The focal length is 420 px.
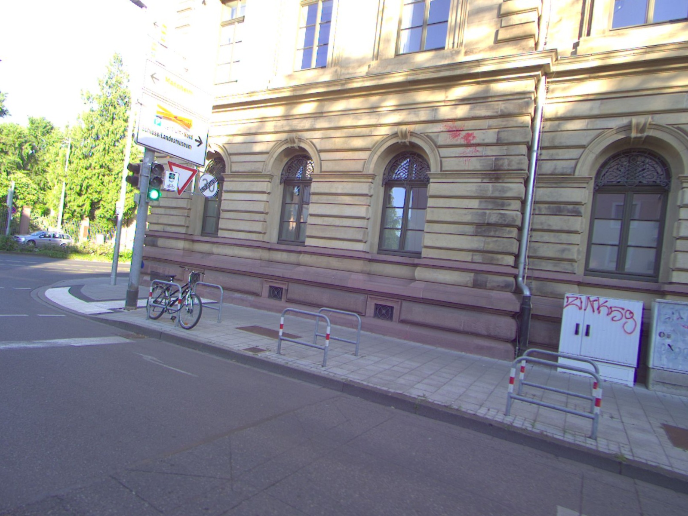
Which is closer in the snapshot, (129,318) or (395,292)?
(129,318)

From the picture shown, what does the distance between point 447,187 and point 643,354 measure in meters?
4.62

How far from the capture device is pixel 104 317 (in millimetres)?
8318

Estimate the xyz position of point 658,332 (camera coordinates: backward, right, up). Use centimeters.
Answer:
(-720, 515, -118)

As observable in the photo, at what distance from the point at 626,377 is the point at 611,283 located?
1.81 metres

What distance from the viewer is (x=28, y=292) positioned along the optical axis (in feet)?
35.4

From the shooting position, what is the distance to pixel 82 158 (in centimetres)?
4117

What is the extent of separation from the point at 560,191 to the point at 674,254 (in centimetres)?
215

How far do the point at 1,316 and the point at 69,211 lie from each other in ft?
128

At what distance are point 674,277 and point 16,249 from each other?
26.2 m

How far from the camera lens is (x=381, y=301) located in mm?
9757

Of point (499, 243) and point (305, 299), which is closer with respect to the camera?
point (499, 243)

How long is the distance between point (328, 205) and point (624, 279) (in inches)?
254

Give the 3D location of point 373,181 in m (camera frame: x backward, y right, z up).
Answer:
(-10.26, 0.68, 1.76)

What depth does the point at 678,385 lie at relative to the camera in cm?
703

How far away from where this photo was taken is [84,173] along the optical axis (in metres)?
39.4

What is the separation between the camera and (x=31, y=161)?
61581mm

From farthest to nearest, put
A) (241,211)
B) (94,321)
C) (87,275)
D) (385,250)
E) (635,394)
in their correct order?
(87,275), (241,211), (385,250), (94,321), (635,394)

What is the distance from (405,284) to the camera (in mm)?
9872

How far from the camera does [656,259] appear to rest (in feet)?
27.2

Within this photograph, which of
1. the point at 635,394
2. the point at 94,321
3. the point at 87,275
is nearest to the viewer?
the point at 635,394

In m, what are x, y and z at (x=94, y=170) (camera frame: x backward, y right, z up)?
(-41.71, -25.06, 8.44)
